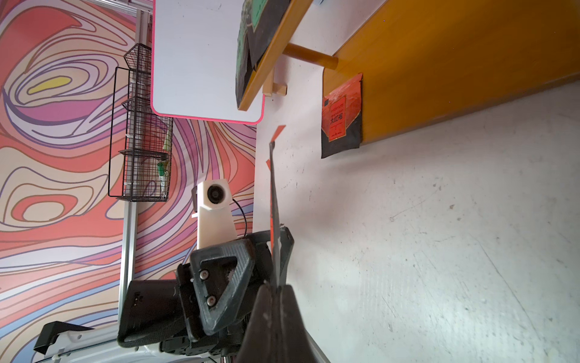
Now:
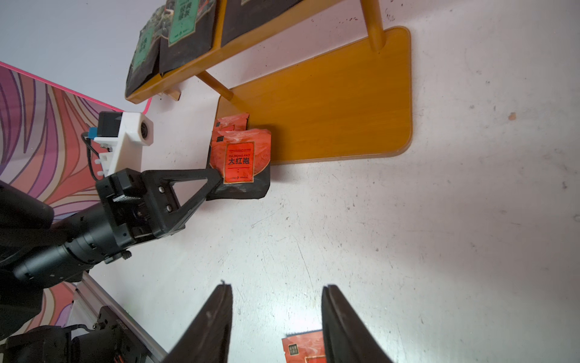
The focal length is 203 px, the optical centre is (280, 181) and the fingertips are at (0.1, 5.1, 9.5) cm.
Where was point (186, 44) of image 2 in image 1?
[267, 13]
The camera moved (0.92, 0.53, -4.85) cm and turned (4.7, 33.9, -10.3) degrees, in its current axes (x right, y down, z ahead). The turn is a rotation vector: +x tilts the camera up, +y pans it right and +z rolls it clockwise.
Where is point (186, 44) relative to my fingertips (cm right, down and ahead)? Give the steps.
In image 1: (267, 13)
Lens distortion: small
With the camera's turn undone = (267, 13) rotated by (-4.7, -33.9, 10.3) degrees = (169, 0)
Shift in y = 0 − 44 = -44 px
Pixels from centre = 0 − 181 = -181 px
Depth = (focal length × move down − pixels from centre × move ahead) ÷ shift = (203 × 0.53 − (-181) × (-4.85)) ÷ (-44) = (107.59 − 877.85) ÷ (-44) = -770.26 ÷ (-44) = 17.5 cm
Right of the camera ≈ -8.0 cm
Down from the camera ≈ -11.0 cm
Offset = (right, down, depth) − fingertips = (-8.0, -11.0, 17.5) − (0.1, 5.1, 9.5) = (-8.1, -16.1, 8.0) cm
Between the fingers? no
